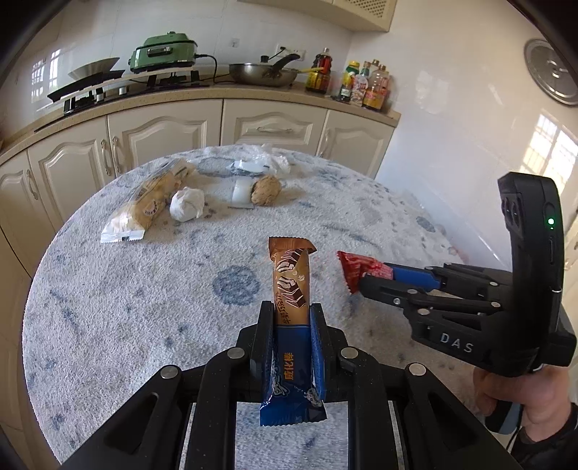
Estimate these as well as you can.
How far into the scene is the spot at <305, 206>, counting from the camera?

28 centimetres

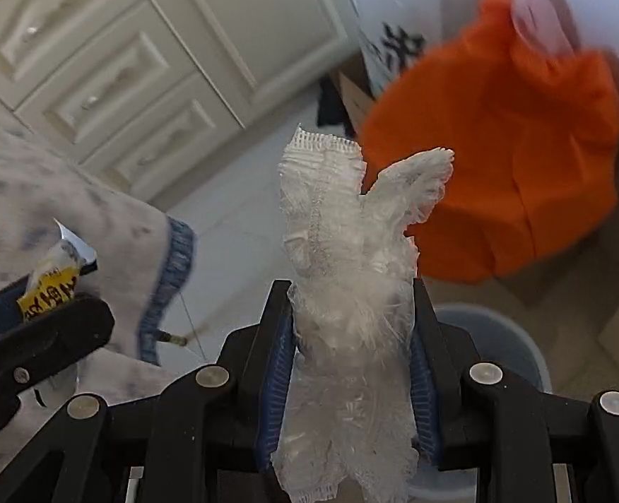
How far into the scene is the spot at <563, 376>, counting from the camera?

65 centimetres

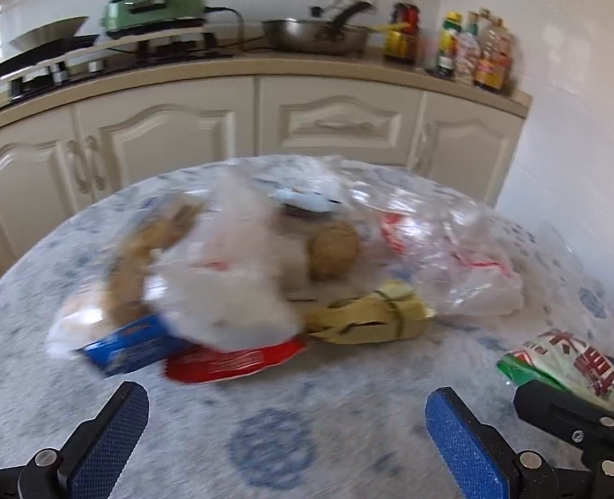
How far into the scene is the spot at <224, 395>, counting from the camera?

15 centimetres

